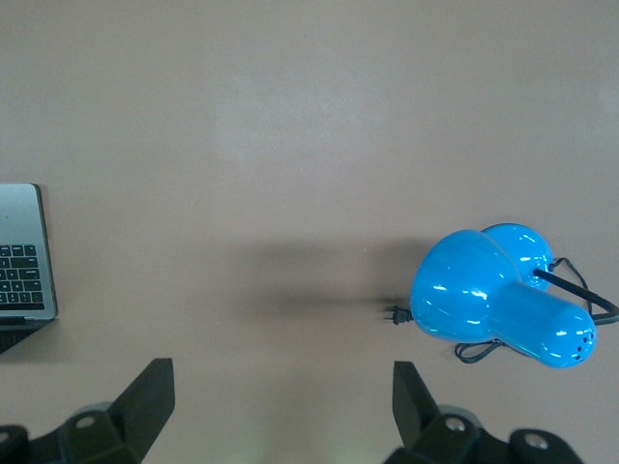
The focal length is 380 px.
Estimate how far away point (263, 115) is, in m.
0.537
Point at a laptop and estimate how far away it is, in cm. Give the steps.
Location: (26, 284)
Opposite edges: (28, 184), (28, 335)
Apparent size = 335 - 184 = 151 px
True size ≈ 23.3 cm
Depth = focal length * true size / apparent size = 380 * 23.3 / 151 = 58.6 cm
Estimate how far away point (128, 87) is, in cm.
53.1
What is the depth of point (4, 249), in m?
0.561
